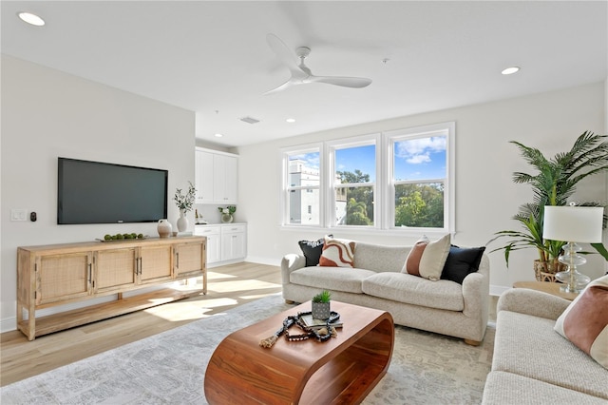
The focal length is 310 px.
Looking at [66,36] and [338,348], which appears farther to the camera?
[66,36]

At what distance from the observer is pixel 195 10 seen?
2328mm

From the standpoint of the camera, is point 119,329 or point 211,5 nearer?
point 211,5

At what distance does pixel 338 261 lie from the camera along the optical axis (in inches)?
151

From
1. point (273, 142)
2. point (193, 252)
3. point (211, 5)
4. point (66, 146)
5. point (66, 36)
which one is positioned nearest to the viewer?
point (211, 5)

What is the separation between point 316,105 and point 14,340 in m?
4.10

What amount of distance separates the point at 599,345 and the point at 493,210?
308 cm

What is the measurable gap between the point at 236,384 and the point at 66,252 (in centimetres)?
243

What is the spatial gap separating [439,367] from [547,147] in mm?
3210

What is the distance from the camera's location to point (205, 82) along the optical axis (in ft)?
11.9

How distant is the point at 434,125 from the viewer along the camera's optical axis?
15.4ft

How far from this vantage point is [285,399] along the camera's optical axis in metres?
1.40

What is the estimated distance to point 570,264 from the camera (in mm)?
2383

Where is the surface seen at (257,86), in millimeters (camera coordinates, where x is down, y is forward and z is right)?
(-1384, 3730, -548)

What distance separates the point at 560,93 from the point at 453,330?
10.6 feet

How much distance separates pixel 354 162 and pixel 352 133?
1.64ft

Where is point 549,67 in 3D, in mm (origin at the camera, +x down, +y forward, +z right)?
(-1380, 3197, 2503)

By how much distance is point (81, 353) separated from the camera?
2533 millimetres

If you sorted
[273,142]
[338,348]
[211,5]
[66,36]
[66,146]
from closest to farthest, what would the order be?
1. [338,348]
2. [211,5]
3. [66,36]
4. [66,146]
5. [273,142]

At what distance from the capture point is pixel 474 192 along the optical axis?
4.38 meters

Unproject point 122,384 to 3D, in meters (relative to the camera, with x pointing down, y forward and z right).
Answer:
(1.20, 2.07, -1.20)

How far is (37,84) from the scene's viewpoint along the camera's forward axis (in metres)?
3.21

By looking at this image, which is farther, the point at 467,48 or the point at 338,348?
the point at 467,48
